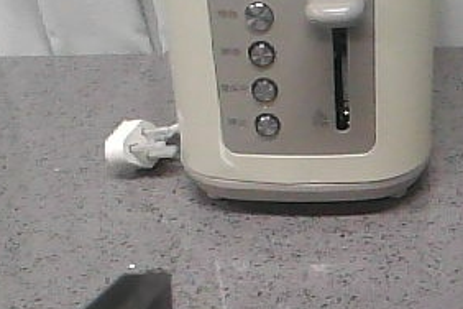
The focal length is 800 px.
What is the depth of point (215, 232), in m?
0.457
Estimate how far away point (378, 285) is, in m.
0.411
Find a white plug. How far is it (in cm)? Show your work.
Location: (135, 143)
Endpoints: (105, 144), (166, 144)
Size in pixels = 166 - 105 = 61 px
Physical size ≈ 3.7 cm
Depth = focal length * physical size / size in pixels = 800 * 3.7 / 61 = 48.5 cm
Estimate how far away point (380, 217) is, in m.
0.464
